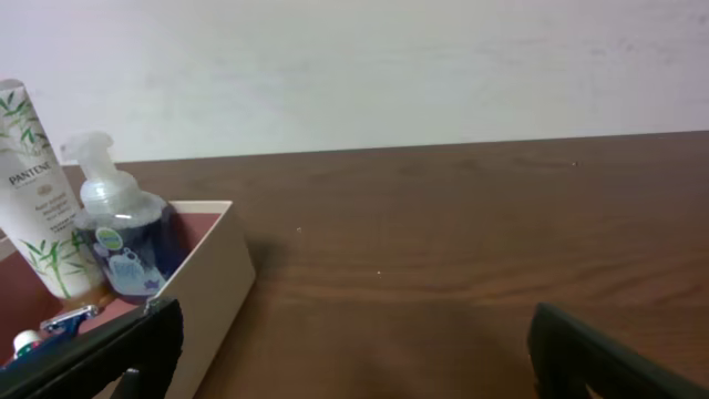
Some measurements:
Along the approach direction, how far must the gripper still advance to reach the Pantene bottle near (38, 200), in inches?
7.3 inches

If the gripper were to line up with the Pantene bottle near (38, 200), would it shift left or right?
left

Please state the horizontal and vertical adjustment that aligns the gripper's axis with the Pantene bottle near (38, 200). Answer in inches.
9.9 inches left, 1.9 inches down

